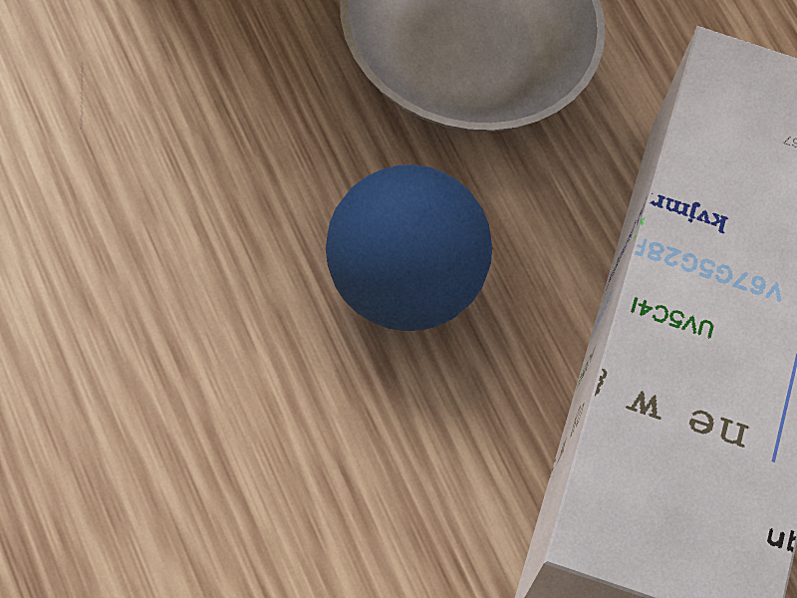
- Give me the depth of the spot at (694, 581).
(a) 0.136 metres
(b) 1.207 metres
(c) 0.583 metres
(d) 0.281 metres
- (c)
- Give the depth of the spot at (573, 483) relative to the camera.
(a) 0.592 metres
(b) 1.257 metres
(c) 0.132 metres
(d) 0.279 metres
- (a)
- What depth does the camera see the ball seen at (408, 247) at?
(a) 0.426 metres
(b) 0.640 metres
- (b)
